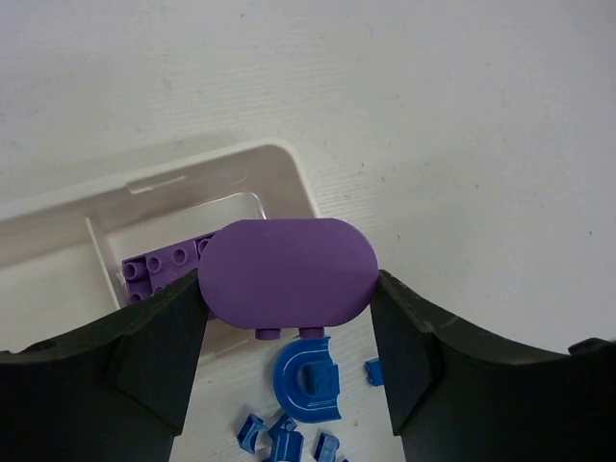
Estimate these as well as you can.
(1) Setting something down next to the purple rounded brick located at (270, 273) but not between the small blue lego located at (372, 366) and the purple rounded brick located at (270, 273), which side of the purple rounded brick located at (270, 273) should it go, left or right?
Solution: left
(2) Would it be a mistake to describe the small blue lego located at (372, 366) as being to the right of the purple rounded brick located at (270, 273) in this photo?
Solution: no
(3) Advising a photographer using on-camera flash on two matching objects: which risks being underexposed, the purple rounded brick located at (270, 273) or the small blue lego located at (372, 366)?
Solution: the small blue lego
